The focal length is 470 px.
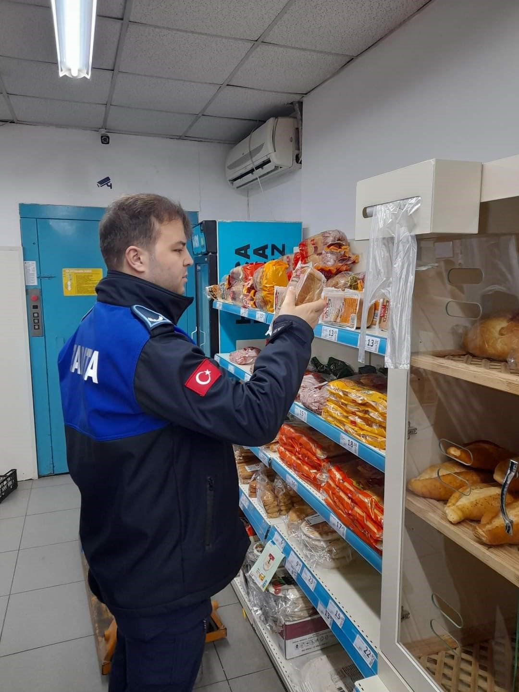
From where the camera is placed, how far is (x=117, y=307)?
136cm

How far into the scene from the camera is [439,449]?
1.27 metres

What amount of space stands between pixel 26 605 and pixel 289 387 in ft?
8.11

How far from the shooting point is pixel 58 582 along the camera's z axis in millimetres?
2961

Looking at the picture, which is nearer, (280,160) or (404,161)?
(404,161)

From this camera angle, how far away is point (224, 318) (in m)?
3.30

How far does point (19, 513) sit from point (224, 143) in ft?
12.5

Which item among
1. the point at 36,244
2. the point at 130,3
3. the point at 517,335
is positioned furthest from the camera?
the point at 36,244

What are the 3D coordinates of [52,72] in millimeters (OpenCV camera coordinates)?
(-1264, -1666, 2857)

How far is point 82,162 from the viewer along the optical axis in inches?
168

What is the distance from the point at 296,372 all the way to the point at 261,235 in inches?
83.4

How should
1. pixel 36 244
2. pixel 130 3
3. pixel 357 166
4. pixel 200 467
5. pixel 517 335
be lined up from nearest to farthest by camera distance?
pixel 517 335 → pixel 200 467 → pixel 130 3 → pixel 357 166 → pixel 36 244

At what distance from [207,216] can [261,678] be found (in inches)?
150

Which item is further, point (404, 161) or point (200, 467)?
point (404, 161)

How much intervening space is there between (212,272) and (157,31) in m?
1.42

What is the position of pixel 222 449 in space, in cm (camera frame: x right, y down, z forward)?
(-12, 32, 147)

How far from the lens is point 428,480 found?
120cm

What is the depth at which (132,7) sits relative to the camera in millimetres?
2098

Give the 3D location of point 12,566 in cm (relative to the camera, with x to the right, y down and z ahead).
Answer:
(-164, 147, 311)

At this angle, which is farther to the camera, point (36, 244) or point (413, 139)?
point (36, 244)

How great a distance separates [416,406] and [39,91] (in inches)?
133

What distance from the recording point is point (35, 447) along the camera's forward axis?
4.46 metres

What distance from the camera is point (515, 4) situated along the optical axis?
165 centimetres
